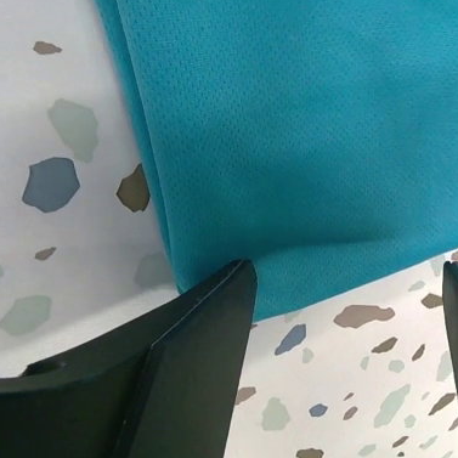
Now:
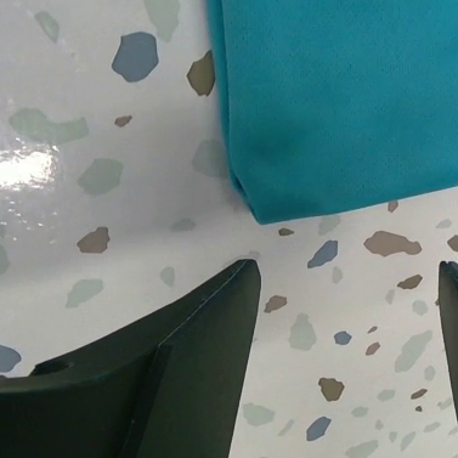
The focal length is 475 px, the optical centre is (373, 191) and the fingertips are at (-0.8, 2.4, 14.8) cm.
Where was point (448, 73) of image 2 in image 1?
[412, 154]
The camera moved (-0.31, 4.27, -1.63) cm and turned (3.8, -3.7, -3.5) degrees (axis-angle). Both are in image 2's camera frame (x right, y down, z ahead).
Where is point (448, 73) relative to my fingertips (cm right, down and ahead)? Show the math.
Same point in image 1: (412, 154)
Lens distortion: small
With the camera's turn undone = (412, 154) rotated by (-3.8, 3.7, 3.5) degrees = (444, 189)
Parallax in y = 189 - 73 = 116 px
Pixels from centre = 189 - 191 = -2 px
Depth = (focal length · move down - pixels from centre · move ahead) / parallax = (475 · 4.27 - (-2) · (-1.63)) / 116 = (2028.25 - 3.26) / 116 = 2024.99 / 116 = 17.5 cm
Right of the camera = (x - centre x) · depth / focal length = (448 - 373) · 17.5 / 475 = 2.8 cm
Down from the camera = (y - centre y) · depth / focal length = (73 - 191) · 17.5 / 475 = -4.3 cm
Offset = (right, down, depth) - fingertips = (2.8, -4.3, 17.5) - (-0.8, 2.4, 14.8) = (3.6, -6.7, 2.7) cm
Would the fingertips close on that exact spot? no
